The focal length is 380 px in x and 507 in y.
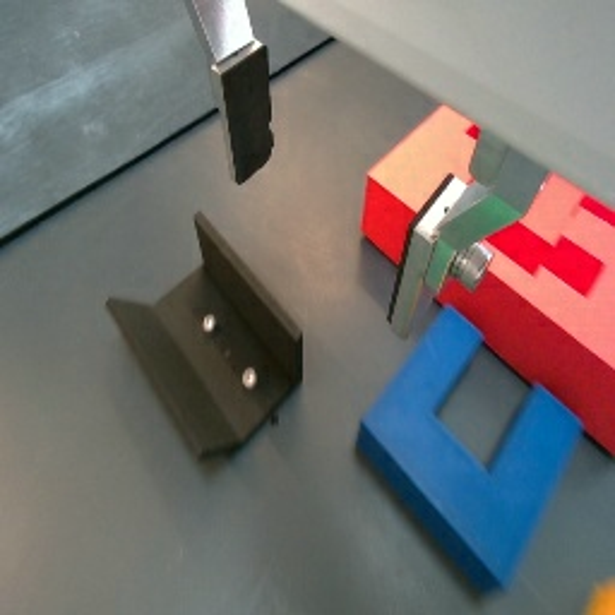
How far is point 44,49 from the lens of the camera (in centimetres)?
36.0

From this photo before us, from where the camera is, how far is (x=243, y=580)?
22.1 centimetres

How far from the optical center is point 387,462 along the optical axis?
0.232 meters

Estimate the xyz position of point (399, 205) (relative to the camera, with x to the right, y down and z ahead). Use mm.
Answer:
(79, -61, 297)

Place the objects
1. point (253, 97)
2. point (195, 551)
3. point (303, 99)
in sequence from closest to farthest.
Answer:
point (253, 97) → point (195, 551) → point (303, 99)

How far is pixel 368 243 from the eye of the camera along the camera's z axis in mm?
345

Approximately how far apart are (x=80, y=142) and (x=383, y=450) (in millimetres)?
360

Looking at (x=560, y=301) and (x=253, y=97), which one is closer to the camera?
(x=253, y=97)

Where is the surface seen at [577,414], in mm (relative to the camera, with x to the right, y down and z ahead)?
(191, 56, 255)

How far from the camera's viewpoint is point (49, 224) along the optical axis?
1.180ft

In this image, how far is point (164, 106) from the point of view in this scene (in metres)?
0.411

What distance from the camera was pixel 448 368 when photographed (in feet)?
0.825

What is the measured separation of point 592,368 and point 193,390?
0.849ft

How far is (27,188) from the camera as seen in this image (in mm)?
350

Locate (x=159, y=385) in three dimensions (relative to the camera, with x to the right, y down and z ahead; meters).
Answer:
(-0.090, 0.038, 0.238)

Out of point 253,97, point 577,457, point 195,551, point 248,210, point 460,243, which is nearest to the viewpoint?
point 460,243

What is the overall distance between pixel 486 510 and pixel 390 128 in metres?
0.326

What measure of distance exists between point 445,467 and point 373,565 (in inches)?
2.44

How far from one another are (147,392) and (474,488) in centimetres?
22.5

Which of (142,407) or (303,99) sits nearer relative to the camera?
(142,407)

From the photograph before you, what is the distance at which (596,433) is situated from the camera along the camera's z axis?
0.822ft

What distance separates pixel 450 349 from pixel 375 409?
2.56 inches

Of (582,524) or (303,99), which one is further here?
(303,99)
